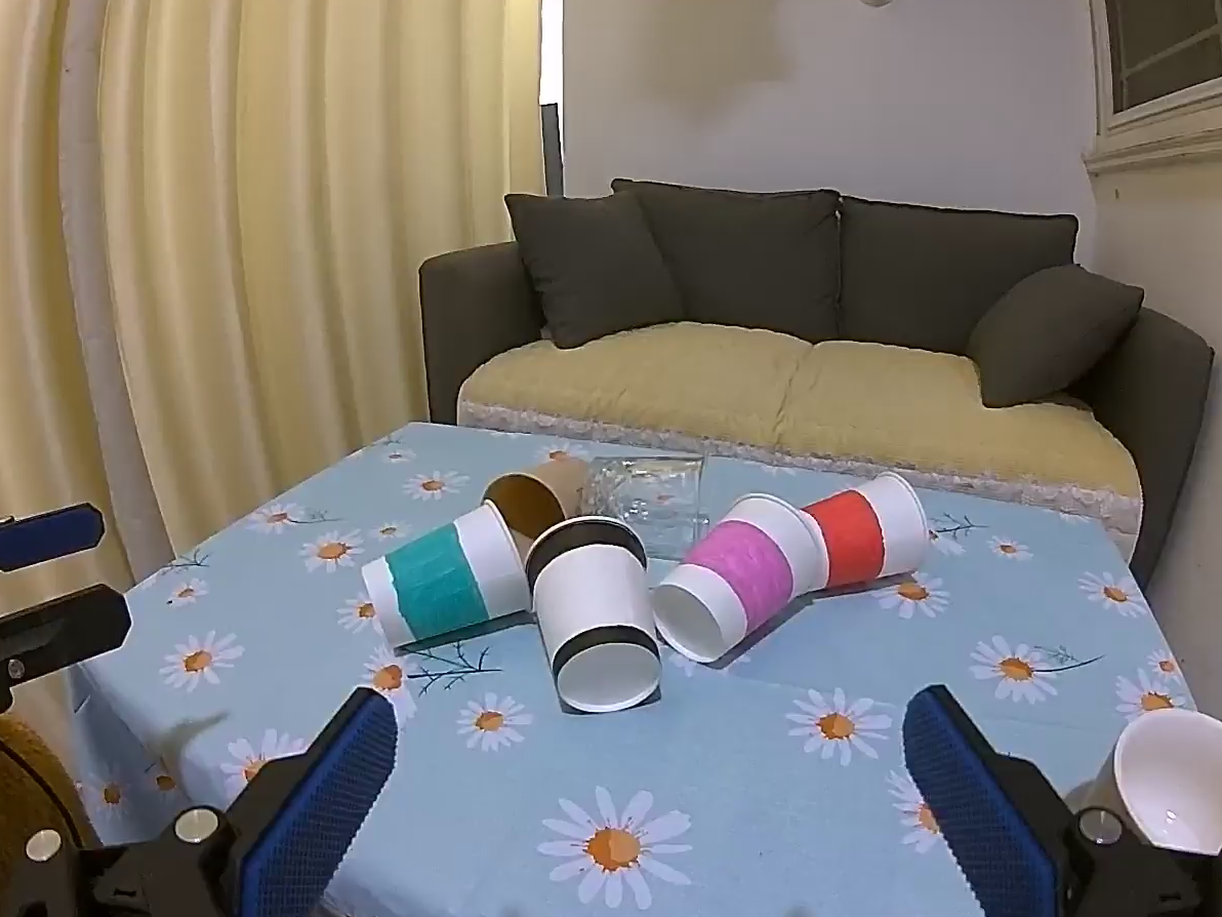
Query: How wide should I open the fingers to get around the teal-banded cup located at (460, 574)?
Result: 6.0cm
